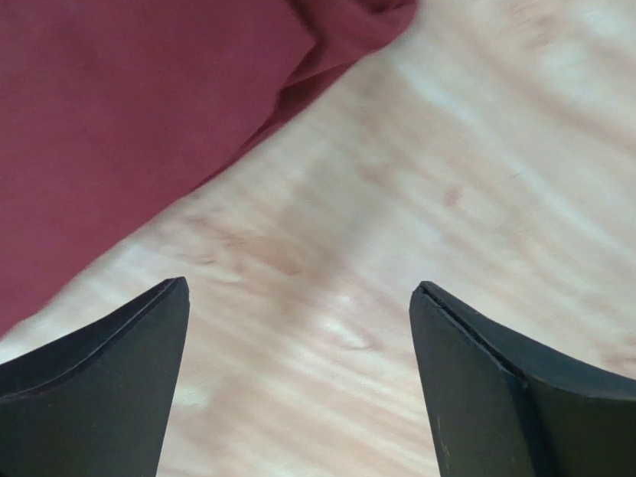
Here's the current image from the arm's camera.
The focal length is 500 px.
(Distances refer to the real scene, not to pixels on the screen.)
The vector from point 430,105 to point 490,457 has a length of 15.7 cm.
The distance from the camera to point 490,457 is 8.8 cm.
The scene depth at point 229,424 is 24.7 cm.
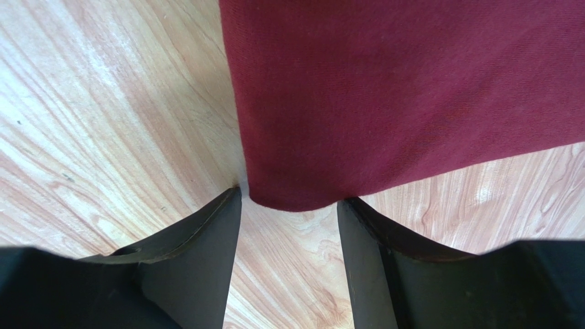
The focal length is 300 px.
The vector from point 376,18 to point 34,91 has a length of 11.9 cm.
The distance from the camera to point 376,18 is 10.0 cm.
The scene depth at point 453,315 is 5.0 cm.
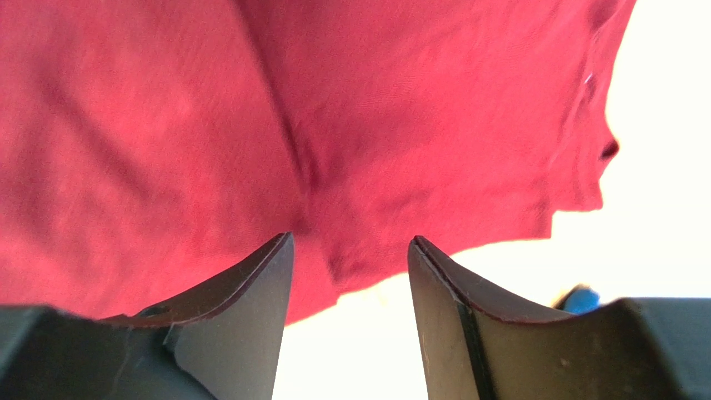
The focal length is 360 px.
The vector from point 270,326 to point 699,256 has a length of 48.6 cm.
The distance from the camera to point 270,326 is 11.0 cm.
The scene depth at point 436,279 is 9.6 cm.
